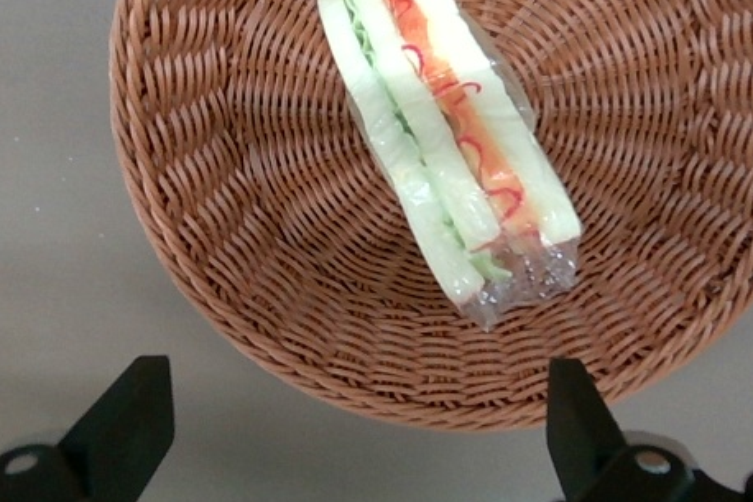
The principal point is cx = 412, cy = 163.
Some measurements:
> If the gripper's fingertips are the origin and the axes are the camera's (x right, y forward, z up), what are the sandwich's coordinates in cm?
2.3, 3.5, 4.5
